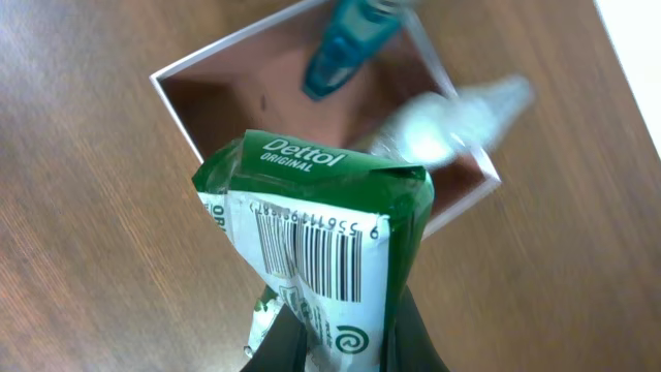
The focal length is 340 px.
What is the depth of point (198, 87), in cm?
27.1
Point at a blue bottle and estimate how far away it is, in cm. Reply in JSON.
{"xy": [366, 22], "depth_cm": 20.3}
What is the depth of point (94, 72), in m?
0.28
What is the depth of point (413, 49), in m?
0.27
